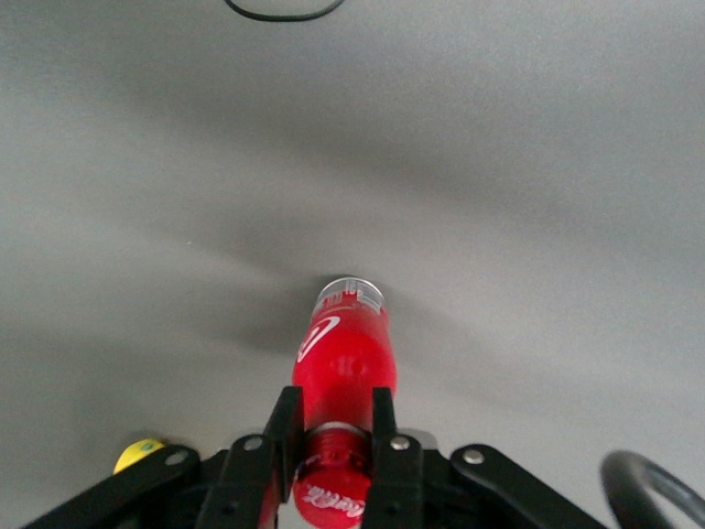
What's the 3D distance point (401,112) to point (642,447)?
About 13.1 inches, straight-line.
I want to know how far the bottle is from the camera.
Approximately 7.7 inches.
